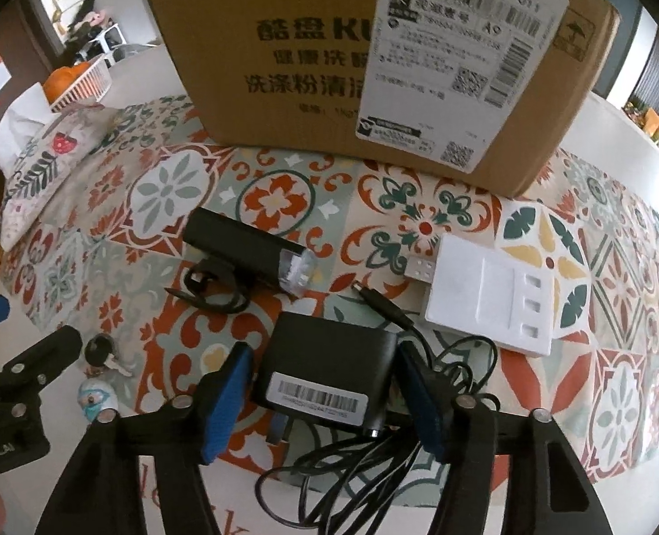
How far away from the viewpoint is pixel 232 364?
9.5 centimetres

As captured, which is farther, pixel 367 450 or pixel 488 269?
pixel 488 269

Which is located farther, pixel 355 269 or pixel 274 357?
pixel 355 269

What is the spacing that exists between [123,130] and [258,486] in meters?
0.373

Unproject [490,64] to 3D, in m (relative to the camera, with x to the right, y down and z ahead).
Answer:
(0.073, -0.092, 0.085)

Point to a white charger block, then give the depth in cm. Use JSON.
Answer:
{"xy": [493, 301], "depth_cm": 11.9}

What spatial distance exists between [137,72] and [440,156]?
0.548 m

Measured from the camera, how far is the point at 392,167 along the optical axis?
0.175 meters

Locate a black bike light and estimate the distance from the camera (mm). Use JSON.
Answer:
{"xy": [247, 246], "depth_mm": 125}

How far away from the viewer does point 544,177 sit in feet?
0.560

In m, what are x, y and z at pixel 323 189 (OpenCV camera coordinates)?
(-0.004, -0.049, 0.170)

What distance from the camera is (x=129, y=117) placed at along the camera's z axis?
248 mm

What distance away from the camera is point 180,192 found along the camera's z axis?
7.08 inches

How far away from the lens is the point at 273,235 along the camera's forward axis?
127 mm

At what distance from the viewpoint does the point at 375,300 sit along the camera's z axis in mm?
134

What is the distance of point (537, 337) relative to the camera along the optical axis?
0.358 feet

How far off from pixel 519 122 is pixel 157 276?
0.751ft

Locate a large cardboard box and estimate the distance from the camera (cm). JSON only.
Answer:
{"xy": [365, 68], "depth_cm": 11.1}

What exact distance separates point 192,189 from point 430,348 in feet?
0.609

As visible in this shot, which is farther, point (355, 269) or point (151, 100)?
point (151, 100)

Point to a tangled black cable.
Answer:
[375,485]

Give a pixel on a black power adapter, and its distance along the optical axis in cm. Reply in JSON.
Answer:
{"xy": [326, 373], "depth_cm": 9.9}
